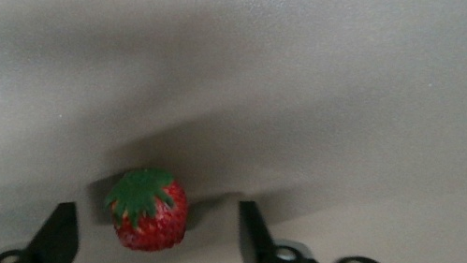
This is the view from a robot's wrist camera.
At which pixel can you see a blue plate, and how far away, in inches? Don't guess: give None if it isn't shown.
None
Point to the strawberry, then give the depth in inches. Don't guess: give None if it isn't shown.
(x=151, y=211), 6 inches
